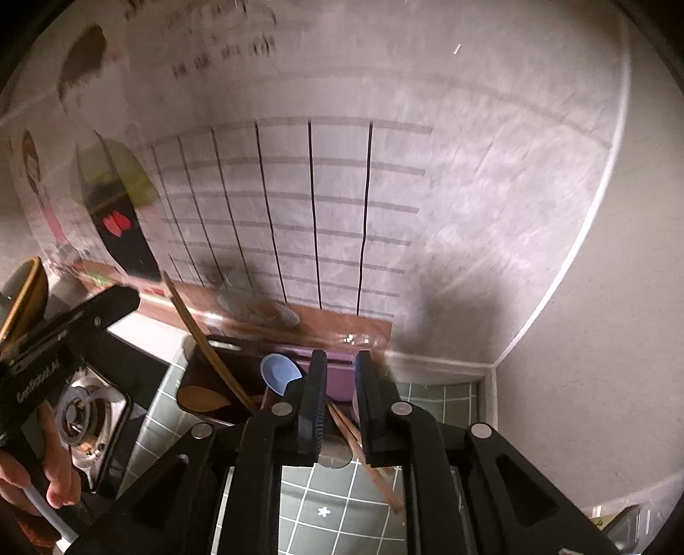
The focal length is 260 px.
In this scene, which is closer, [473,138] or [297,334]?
[473,138]

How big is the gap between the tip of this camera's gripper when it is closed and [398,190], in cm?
12.3

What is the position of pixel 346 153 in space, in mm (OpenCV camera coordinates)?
(4, -93, 162)

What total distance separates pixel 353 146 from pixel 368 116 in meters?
0.024

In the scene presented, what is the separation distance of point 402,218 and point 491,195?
0.232ft

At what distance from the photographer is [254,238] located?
236 millimetres

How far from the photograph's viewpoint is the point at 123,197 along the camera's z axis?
229 mm

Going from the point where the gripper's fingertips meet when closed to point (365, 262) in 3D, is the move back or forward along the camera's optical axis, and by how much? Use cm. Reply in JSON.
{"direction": "forward", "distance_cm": 9.9}

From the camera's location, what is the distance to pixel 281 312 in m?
0.310

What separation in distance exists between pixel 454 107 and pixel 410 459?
17.7cm

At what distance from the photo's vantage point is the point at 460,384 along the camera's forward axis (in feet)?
1.026

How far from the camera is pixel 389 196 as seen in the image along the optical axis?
0.179m

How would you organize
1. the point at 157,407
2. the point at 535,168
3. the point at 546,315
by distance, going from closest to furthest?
the point at 535,168 < the point at 546,315 < the point at 157,407

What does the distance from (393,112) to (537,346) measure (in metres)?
0.244

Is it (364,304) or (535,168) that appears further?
(364,304)

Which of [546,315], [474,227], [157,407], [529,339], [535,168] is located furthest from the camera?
[157,407]

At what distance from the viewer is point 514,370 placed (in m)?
0.240

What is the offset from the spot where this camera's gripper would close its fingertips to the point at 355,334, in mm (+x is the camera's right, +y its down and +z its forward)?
(16, 14, 173)

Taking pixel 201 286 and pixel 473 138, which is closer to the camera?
pixel 473 138

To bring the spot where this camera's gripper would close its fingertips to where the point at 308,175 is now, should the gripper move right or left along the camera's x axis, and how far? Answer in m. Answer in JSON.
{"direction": "left", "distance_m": 0.025}

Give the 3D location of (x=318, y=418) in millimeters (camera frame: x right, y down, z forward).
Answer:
(-7, 42, 79)

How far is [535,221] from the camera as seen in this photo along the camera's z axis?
6.16 inches

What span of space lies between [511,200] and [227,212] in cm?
23.8

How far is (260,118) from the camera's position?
5.99 inches

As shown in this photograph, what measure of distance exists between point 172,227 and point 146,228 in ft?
0.184

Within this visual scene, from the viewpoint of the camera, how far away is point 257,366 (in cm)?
26.5

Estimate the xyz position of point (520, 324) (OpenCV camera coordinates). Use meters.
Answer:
(0.193, 0.037, 0.235)
